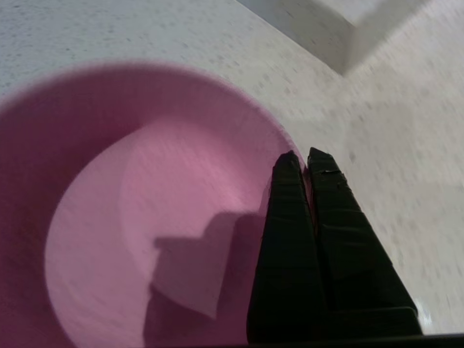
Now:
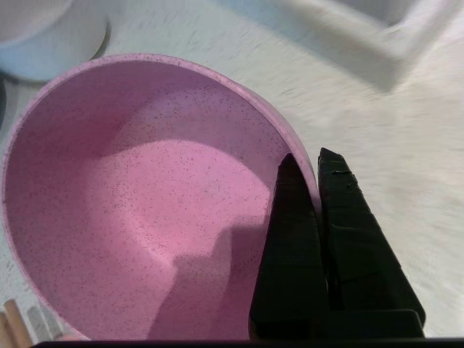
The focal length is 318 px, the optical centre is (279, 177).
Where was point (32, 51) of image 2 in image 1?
out of view
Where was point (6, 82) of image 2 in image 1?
out of view
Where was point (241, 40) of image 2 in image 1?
out of view
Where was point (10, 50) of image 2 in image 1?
out of view
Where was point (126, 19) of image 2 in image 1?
out of view
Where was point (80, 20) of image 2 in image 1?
out of view
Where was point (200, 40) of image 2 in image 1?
out of view
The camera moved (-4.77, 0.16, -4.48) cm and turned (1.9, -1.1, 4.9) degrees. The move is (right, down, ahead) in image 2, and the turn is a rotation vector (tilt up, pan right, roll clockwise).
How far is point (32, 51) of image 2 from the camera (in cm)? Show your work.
In image 1: out of view, so can't triangulate
Estimated depth ≈ 27.7 cm
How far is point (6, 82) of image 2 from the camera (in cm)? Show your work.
In image 1: out of view, so can't triangulate
Estimated depth ≈ 32.0 cm
